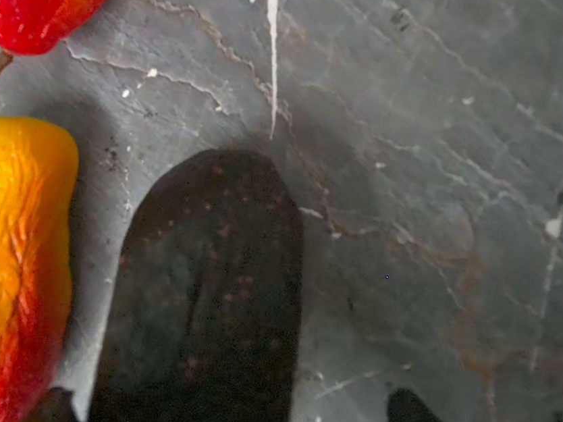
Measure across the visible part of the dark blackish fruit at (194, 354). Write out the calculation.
True size ≈ 4.2 cm
Endpoints: (103, 344), (293, 366)
Apparent size = √((293 - 103)² + (366 - 344)²) = 191 px
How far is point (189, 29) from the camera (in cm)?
13.0
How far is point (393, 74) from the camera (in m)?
0.12
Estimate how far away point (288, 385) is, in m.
0.10
